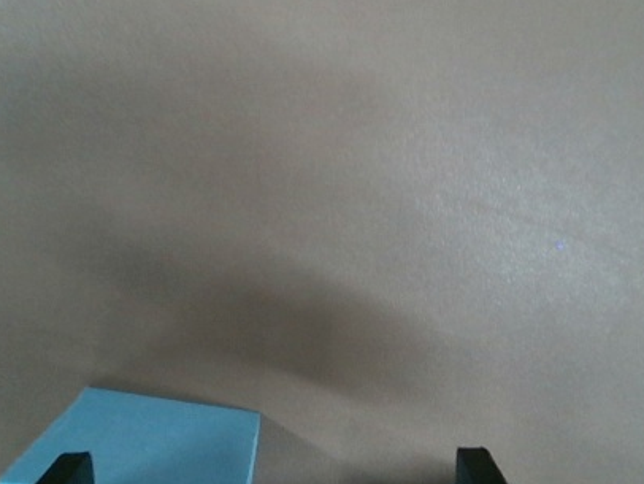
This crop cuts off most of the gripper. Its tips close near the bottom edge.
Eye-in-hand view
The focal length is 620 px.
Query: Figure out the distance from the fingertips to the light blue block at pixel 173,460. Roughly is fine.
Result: Around 3 centimetres, I'd say.
